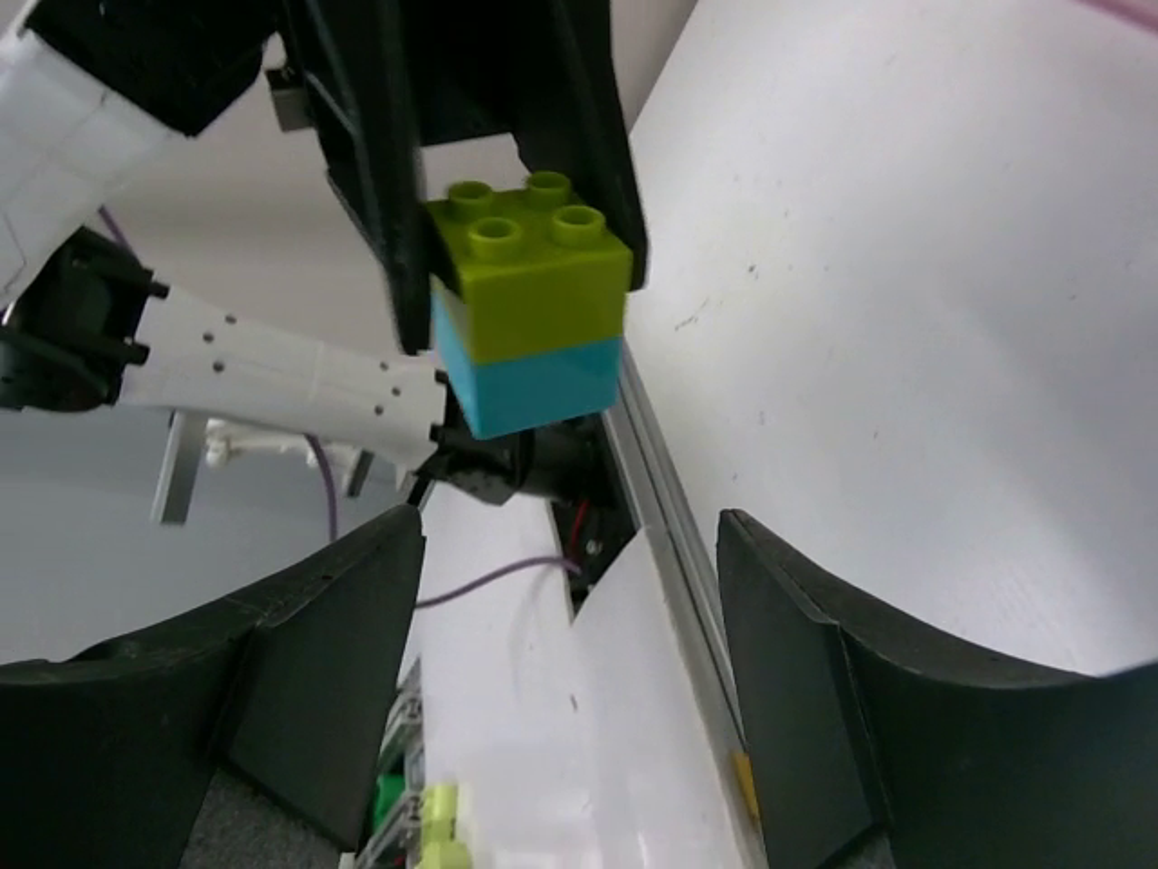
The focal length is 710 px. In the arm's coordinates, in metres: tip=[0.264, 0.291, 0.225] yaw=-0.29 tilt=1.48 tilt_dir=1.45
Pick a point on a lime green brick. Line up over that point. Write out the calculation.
Lime green brick: pixel (540, 263)
Spot straight below the gripper: (1116, 637)
Offset right in the image ≈ 0.037 m (measured in the arm's xy plane; from this camera angle, the point appears left of the landing spot)
Offset up in the image ≈ 0.030 m
Image right, in the arm's axes = (cos(yaw), sin(yaw)) = (cos(-0.29), sin(-0.29)) = (0.958, -0.286)
Image up, in the arm's axes = (-sin(yaw), cos(yaw)) = (0.286, 0.958)
Move = offset right × image right + offset up × image up = 0.037 × (0.958, -0.286) + 0.030 × (0.286, 0.958) = (0.044, 0.018) m
Target = tip + move = (0.264, 0.291) + (0.044, 0.018) = (0.308, 0.309) m
Distance to move = √(0.044² + 0.018²) = 0.048 m
Lined up before the move (within 0.02 m)? 0.048 ≥ 0.02, so no
